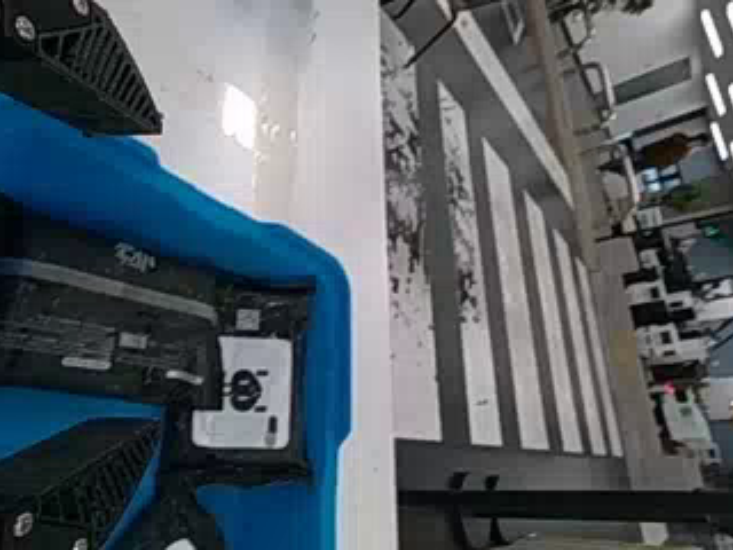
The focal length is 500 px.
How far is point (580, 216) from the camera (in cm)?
627.6
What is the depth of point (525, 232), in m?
4.101
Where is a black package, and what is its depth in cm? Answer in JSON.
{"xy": [85, 317], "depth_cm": 24.8}
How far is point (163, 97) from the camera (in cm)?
36.4
